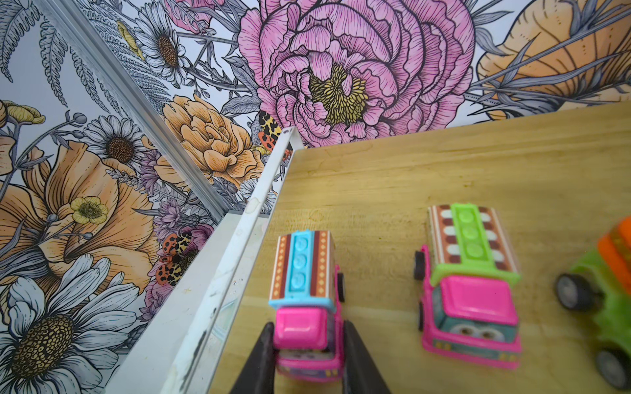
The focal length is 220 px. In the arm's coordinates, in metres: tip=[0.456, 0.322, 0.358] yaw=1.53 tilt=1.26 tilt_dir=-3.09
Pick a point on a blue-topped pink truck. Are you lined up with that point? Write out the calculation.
Blue-topped pink truck: at (300, 272)
Where the gripper would land, going straight down: (306, 334)
Gap right in the picture ≈ 0.004 m
Gap up in the picture ≈ 0.014 m
Picture right, in the arm's axes = (cos(yaw), sin(yaw)) = (cos(1.53), sin(1.53)) = (0.041, 0.999)
Picture up, in the arm's axes = (-sin(yaw), cos(yaw)) = (-0.999, 0.041)
Move = gap right * picture right + gap up * picture up = 0.004 * (0.041, 0.999) + 0.014 * (-0.999, 0.041) = (-0.014, 0.005) m
Goal = tip + move = (0.456, 0.322) + (-0.014, 0.005) = (0.442, 0.327) m
Length of the move = sqrt((-0.014)^2 + 0.005^2) = 0.015 m
Lined up (within 0.02 m)? 0.015 < 0.02, so yes
